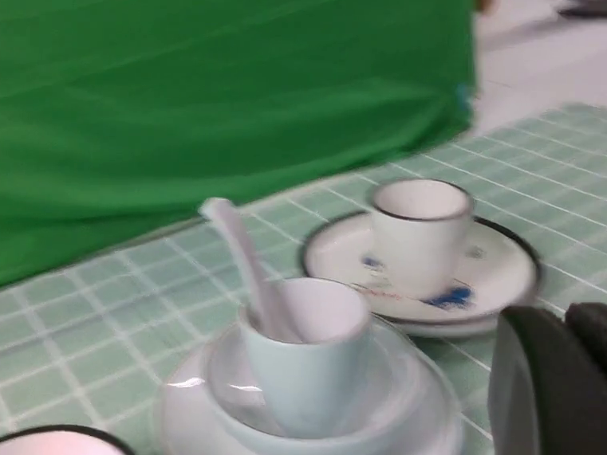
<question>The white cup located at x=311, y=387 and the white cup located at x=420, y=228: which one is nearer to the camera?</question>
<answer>The white cup located at x=311, y=387</answer>
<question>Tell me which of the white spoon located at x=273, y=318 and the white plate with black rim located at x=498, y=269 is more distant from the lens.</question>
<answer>The white plate with black rim</answer>
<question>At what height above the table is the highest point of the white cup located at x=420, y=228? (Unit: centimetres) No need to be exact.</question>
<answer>8 centimetres</answer>
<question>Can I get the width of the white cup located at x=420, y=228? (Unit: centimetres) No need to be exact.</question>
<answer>7 centimetres</answer>
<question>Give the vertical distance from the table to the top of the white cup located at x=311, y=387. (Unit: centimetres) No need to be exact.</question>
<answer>9 centimetres</answer>
